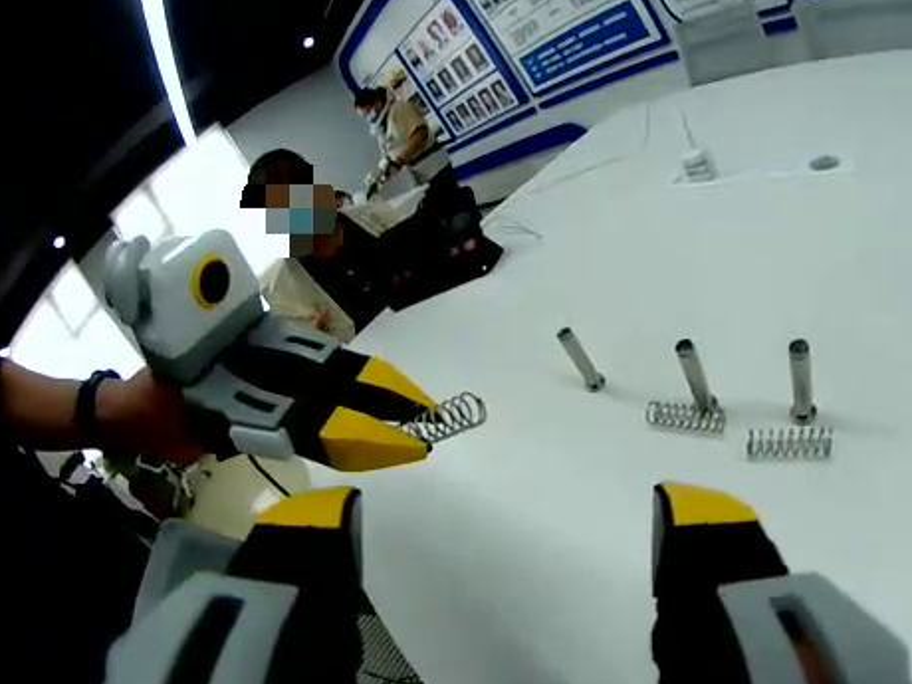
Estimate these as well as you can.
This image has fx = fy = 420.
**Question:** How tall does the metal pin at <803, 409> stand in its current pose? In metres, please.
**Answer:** Around 0.057 m.

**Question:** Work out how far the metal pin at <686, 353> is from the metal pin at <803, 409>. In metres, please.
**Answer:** Around 0.080 m.

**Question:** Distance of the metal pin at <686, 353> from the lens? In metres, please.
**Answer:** Around 0.217 m.

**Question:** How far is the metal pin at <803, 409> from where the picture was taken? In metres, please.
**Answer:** Around 0.185 m.

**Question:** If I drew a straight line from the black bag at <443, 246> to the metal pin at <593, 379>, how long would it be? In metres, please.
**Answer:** Around 0.427 m.

